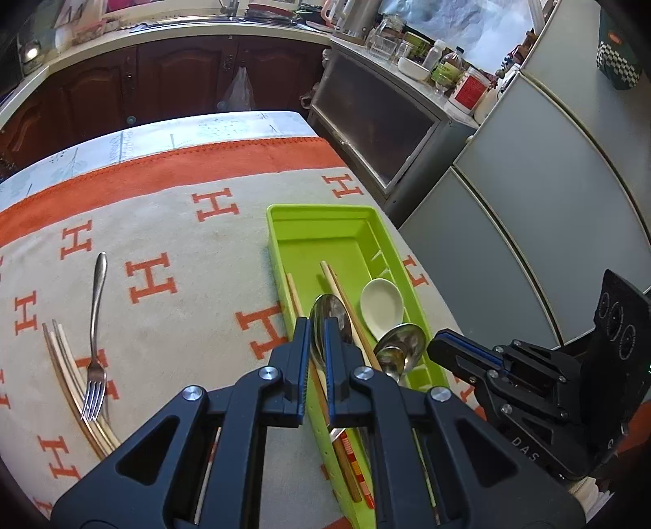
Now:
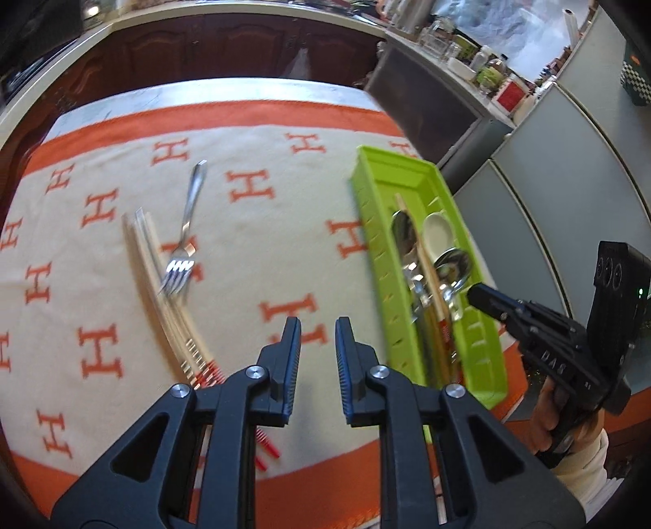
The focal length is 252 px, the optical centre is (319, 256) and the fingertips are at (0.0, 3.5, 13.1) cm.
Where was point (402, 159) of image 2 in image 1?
[330, 210]
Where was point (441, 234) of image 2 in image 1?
[386, 302]
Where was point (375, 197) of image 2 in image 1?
[283, 285]
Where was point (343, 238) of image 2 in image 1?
[257, 333]
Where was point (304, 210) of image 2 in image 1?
[210, 303]
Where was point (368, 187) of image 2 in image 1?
[277, 265]
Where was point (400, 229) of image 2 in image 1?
[321, 320]
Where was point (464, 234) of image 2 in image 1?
[415, 299]
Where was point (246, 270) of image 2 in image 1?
[155, 386]
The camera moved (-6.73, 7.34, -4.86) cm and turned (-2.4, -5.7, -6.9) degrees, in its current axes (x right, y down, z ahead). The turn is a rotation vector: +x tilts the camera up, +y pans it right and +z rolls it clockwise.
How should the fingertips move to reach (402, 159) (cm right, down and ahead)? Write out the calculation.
In image 1: (330, 210)
Lens distortion: too large to triangulate
Depth: about 30.6 cm
Right of the camera: about 11.2 cm
Down from the camera: about -12.9 cm
Offset = (right, down, depth) - fingertips = (11.2, -12.9, 30.6) - (0.0, 3.5, 13.1) = (11.2, -16.4, 17.5) cm
Between the fingers? no
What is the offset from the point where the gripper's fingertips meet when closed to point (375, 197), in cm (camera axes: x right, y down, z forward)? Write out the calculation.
In image 1: (283, 285)
Lens distortion: small
Corrected for the turn = (283, 285) rotated by (2.4, 5.7, 6.9) degrees = (306, 271)
Shift in y = 271 - 197 = 74 px
Pixels from centre = 271 - 256 = 15 px
Depth = (focal length * move down - pixels from centre * move ahead) / shift = (252 * 7.34 - 15 * (-4.86)) / 74 = (1849.68 - (-72.9)) / 74 = 1922.58 / 74 = 26.0 cm
Right of the camera: about 6.0 cm
Down from the camera: about -6.3 cm
Offset = (right, down, depth) - fingertips = (6.0, -6.3, 26.0) - (0.0, 3.5, 13.1) = (6.0, -9.8, 12.9) cm
Between the fingers? no
